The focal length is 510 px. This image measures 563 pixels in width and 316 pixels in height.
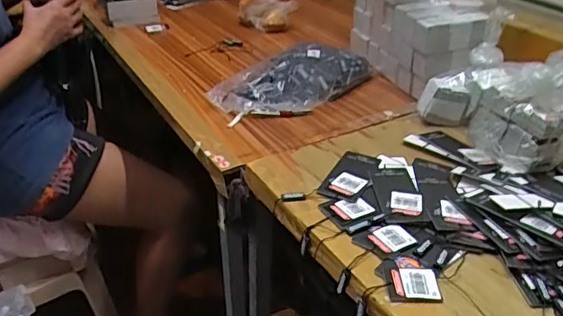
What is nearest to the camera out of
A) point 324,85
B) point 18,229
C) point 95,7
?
point 324,85

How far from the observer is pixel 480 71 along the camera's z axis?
28.68 inches

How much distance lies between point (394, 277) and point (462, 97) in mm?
357

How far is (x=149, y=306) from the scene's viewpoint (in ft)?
4.17

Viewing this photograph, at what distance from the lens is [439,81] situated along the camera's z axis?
741mm

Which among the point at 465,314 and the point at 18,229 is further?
the point at 18,229

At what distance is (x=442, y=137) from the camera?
28.40 inches

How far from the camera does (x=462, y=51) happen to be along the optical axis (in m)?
0.81

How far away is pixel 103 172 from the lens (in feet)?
3.41

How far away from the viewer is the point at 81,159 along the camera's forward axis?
1.01 m

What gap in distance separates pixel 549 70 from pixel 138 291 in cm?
100.6

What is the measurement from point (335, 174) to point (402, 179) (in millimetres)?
82

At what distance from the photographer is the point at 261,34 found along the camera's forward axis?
3.756ft

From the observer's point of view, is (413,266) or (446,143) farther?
(446,143)

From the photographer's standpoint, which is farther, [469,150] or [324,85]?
[324,85]

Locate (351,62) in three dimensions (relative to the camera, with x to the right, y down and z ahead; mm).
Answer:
(120, -162, 874)

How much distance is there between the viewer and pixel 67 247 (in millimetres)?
1047

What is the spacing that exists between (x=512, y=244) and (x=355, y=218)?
0.16m

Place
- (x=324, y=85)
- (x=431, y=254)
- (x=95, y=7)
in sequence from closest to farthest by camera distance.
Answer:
(x=431, y=254) < (x=324, y=85) < (x=95, y=7)

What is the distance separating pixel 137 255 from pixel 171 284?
14.2 cm

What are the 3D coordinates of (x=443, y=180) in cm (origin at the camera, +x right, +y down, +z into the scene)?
(20.1, 2.8, 63.7)

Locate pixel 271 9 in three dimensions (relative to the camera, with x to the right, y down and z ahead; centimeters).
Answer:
(-2.2, -33.4, 115.3)

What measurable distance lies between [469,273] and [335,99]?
41.7cm
